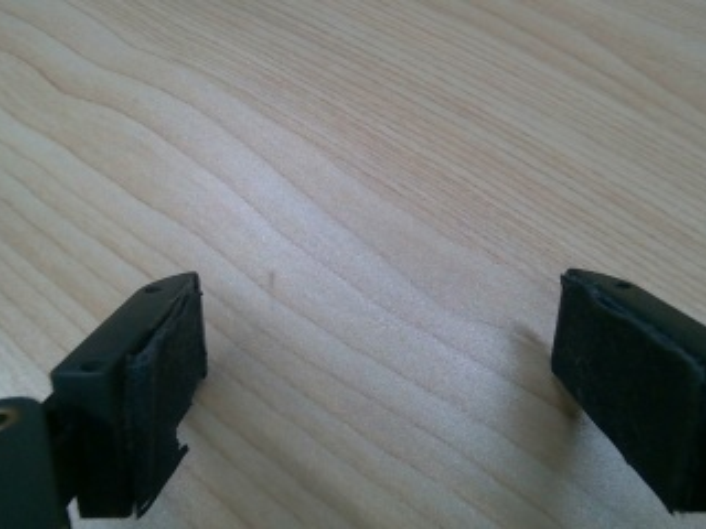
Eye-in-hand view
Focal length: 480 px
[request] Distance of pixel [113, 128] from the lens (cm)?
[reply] 13.6cm.
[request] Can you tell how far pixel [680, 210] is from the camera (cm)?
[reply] 12.9cm.
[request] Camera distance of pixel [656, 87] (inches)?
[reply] 6.0in.
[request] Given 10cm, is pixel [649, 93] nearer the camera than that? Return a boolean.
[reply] False
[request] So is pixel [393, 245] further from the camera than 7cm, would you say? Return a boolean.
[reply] True
